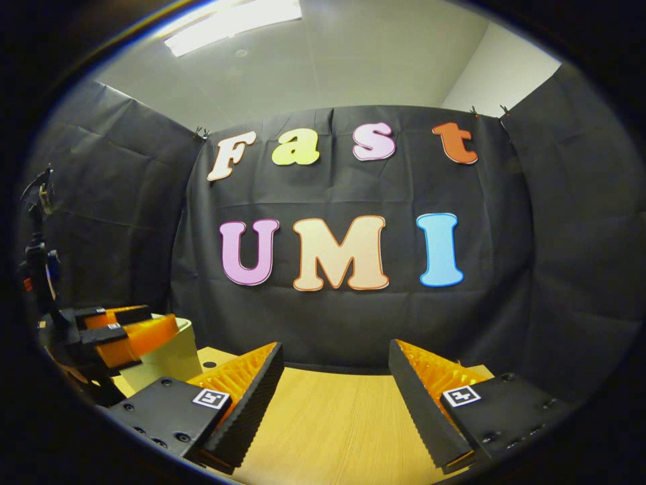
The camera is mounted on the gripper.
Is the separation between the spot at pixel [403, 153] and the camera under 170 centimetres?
yes
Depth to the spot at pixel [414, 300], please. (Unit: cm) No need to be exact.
72 centimetres
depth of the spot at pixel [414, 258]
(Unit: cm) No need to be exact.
75 centimetres
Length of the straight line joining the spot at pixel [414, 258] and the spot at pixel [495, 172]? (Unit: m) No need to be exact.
0.64 metres
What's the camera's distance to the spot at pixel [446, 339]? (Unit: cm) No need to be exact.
67 centimetres
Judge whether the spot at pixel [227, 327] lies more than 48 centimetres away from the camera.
yes
